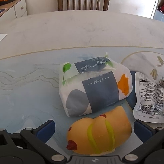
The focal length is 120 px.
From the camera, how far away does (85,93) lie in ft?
0.544

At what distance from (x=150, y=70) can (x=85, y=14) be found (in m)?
0.351

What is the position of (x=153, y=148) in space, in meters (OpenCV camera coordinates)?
(0.043, 0.040, 0.059)

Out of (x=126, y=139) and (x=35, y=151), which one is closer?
(x=35, y=151)

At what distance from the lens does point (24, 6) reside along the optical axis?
0.841m

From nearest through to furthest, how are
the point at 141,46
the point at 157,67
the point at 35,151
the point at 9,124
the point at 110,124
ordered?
the point at 35,151
the point at 110,124
the point at 9,124
the point at 157,67
the point at 141,46

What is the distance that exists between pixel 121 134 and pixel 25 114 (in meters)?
0.144

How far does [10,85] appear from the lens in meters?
0.215

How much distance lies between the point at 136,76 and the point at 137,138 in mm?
125

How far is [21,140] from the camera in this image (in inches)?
3.25

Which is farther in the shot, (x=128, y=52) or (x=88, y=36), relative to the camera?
(x=88, y=36)

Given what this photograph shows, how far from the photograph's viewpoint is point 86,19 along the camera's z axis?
0.419 meters

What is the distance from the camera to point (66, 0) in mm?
929

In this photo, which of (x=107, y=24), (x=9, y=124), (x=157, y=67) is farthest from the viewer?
(x=107, y=24)

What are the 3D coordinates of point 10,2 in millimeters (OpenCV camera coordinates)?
(-559, -608, 690)

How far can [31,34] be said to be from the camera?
34.3 centimetres

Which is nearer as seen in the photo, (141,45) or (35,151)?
(35,151)

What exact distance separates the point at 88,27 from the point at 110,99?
0.282m

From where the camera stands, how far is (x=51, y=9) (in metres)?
0.995

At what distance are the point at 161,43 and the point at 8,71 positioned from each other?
1.487ft

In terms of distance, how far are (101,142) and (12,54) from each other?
0.293 metres

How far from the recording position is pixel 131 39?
0.339 m

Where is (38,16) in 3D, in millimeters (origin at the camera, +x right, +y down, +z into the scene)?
(-188, -277, 451)
